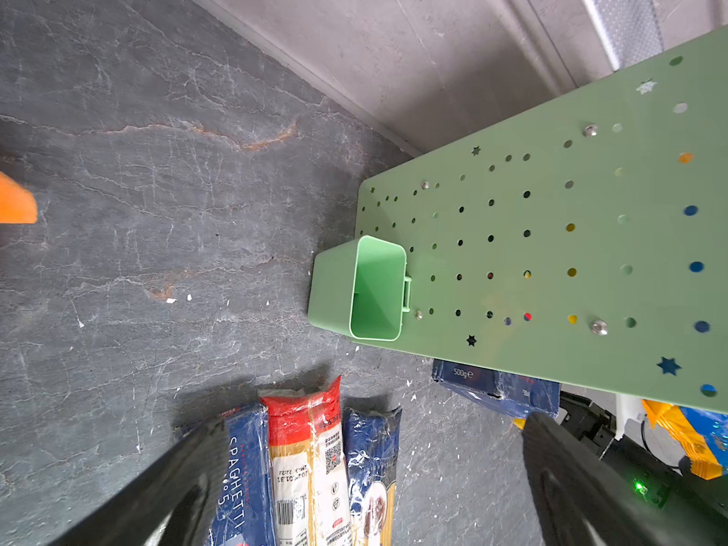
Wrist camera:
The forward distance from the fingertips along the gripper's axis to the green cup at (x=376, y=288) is twenty-three centimetres.
